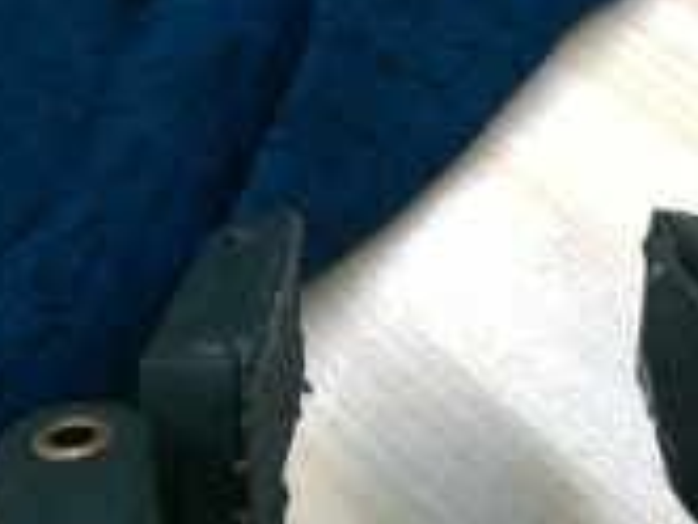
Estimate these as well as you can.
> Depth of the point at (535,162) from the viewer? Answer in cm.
15.0
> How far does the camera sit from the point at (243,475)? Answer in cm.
7.1
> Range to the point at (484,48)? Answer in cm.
15.4
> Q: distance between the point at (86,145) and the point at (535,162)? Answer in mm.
70
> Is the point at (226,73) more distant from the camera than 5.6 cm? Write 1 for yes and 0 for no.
1
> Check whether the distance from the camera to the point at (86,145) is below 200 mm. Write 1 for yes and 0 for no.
1
